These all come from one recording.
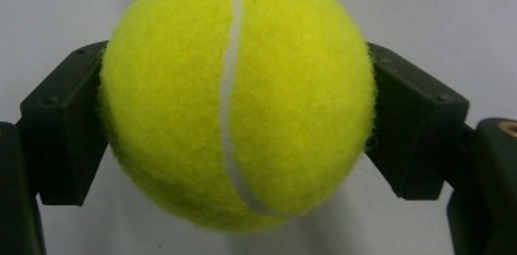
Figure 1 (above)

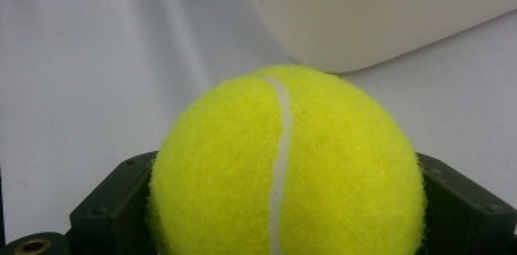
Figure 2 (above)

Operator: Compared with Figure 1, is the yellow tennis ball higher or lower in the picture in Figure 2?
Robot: lower
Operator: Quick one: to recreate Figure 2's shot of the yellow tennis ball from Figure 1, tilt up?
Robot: yes
